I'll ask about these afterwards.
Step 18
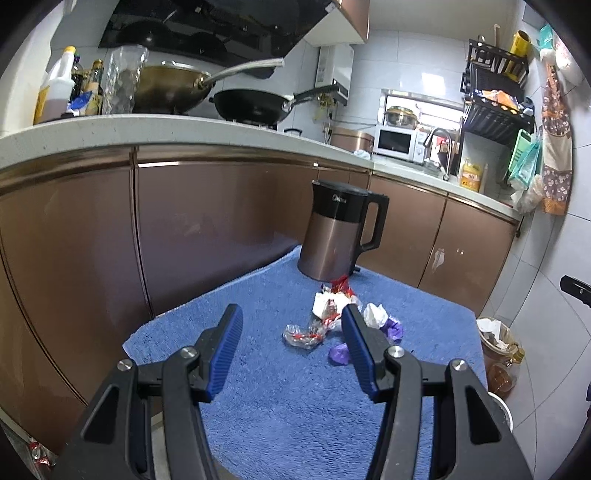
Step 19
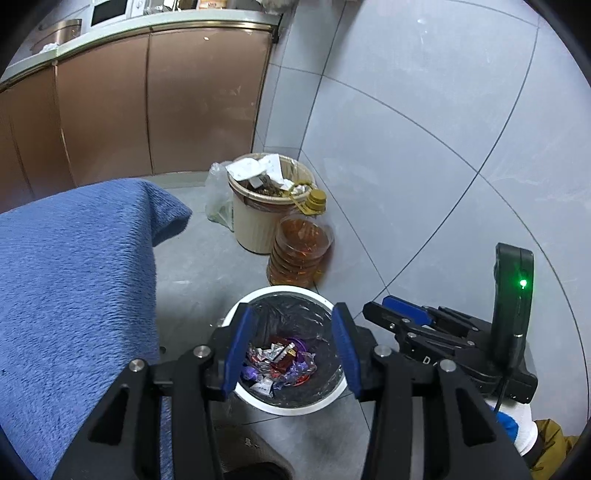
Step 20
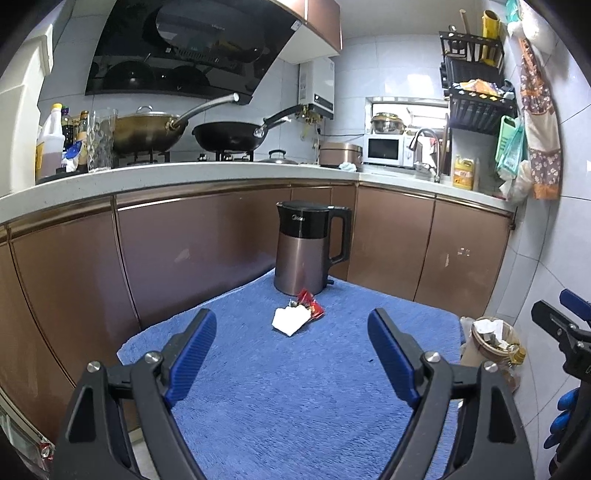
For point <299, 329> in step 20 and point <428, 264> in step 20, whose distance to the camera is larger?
point <428, 264> in step 20
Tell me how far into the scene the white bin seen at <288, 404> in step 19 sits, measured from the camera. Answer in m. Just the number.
0.31
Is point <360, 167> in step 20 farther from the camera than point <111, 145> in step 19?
Yes
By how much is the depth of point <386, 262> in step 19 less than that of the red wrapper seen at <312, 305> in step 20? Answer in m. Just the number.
0.07
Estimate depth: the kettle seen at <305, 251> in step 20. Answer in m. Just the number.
0.57
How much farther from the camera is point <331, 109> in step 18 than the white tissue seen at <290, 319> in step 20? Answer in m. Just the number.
1.13
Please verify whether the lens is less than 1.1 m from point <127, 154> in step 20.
Yes
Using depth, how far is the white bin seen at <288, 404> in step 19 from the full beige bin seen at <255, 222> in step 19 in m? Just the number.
0.50
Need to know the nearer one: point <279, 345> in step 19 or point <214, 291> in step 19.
point <279, 345> in step 19
